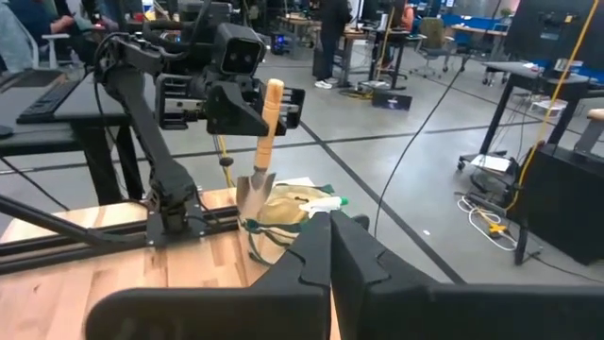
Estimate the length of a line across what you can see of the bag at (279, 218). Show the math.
Real size ~ 19.8 cm
Opposite edges: (248, 254), (307, 186)
Size in the image = sqrt((307 - 248)**2 + (254 - 186)**2) = 90 px
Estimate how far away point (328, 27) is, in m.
4.78
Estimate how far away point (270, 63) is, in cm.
612.1
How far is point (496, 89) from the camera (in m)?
5.92
